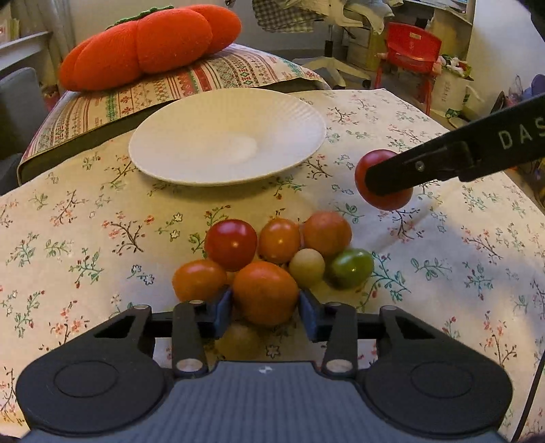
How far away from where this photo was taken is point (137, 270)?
18.3 centimetres

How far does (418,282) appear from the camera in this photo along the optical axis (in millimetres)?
175

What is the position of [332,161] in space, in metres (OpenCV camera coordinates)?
(0.077, -0.082, 0.275)

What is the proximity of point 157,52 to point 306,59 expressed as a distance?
1427 millimetres

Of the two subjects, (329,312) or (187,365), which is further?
(329,312)

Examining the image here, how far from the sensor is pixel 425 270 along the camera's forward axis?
0.597ft

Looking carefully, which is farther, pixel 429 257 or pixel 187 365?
pixel 429 257

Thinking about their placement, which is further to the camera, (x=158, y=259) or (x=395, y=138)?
(x=395, y=138)

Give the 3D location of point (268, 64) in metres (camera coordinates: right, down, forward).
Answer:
(0.006, -0.293, 0.371)

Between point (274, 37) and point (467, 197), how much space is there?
1992mm

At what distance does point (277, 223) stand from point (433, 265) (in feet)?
0.46

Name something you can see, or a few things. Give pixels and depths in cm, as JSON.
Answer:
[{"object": "orange pumpkin cushion", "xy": [150, 41], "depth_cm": 26.1}, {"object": "large orange tomato", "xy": [265, 293], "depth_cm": 13.7}, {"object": "red chair", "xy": [408, 55], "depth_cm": 88.9}, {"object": "striped pillow", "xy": [190, 85], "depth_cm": 32.6}, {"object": "empty white plate", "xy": [228, 140], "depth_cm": 28.8}]

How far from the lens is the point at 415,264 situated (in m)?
0.19

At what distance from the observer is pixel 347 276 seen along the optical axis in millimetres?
164

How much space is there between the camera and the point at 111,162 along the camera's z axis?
10.55 inches

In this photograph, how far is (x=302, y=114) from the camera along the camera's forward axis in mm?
274

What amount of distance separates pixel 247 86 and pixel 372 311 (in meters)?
0.36

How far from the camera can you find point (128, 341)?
0.07 m
